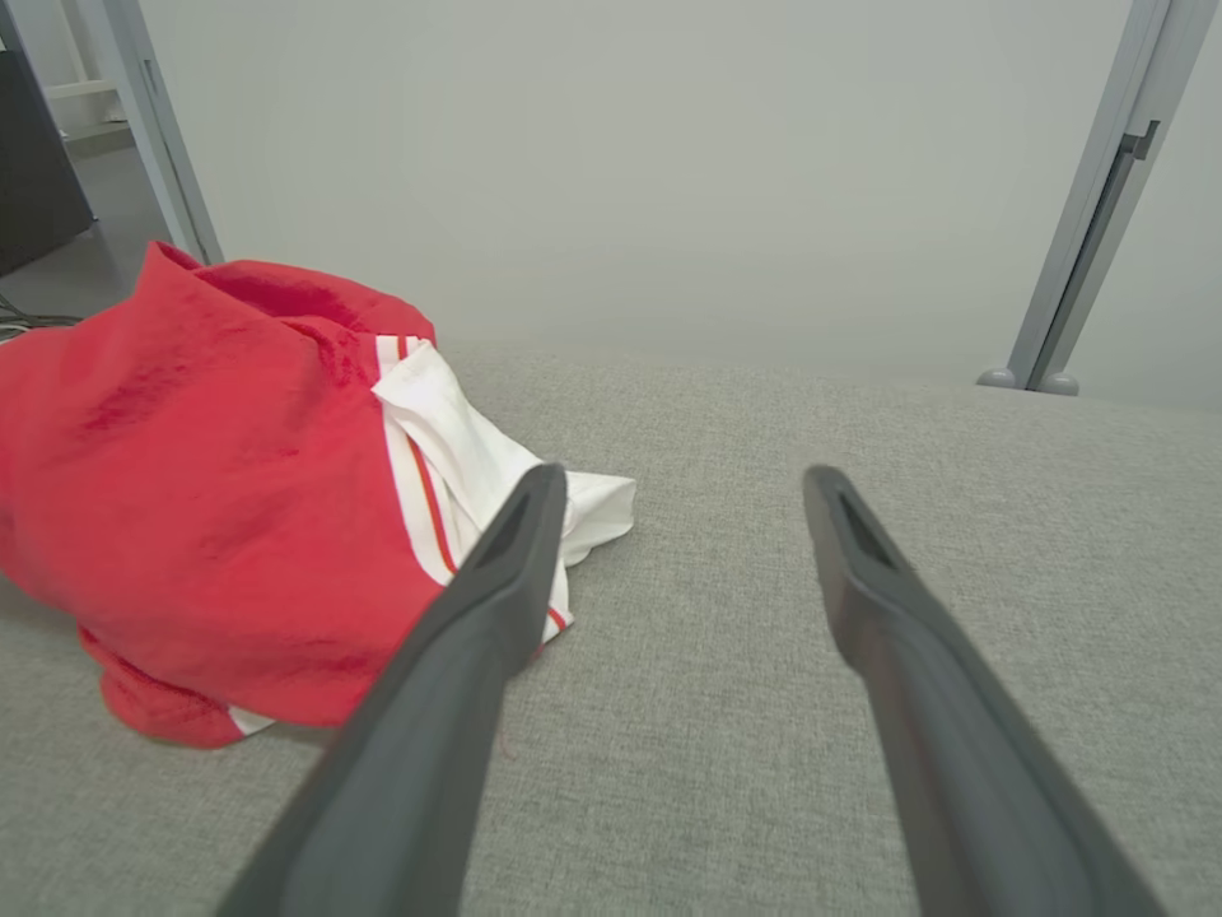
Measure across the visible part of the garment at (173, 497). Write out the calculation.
True size ~ 15.9 cm
Edge pixels: (78, 620), (343, 279)
Size in pixels = sqrt((343 - 78)**2 + (620 - 279)**2) = 432 px
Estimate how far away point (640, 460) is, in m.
0.32
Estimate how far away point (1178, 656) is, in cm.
22.7
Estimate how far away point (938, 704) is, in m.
0.06
